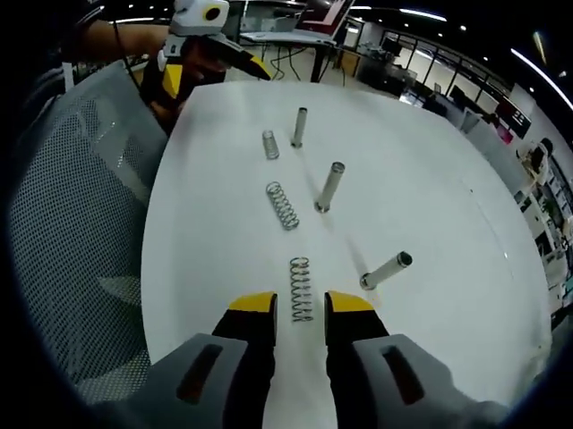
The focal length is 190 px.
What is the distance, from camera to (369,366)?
41 mm

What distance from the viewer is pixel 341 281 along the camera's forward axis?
0.152 m

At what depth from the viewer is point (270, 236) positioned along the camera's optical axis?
17.0cm

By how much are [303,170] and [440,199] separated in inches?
9.41

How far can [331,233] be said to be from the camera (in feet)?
0.594

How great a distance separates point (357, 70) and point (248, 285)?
5.527 metres

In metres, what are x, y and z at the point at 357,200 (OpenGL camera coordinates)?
(0.075, 0.014, -0.213)

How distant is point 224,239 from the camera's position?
0.161 metres

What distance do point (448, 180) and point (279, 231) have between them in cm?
37.3

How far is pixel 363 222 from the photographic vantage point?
0.196m

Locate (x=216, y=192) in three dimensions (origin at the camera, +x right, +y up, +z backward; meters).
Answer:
(-0.083, 0.021, -0.191)

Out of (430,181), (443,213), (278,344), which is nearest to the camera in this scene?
(278,344)

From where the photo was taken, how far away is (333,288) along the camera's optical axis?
0.148 m

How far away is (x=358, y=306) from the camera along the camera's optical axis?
0.280ft

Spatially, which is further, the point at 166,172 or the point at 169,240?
the point at 166,172

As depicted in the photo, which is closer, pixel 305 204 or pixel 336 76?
pixel 305 204

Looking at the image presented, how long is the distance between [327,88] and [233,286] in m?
0.577
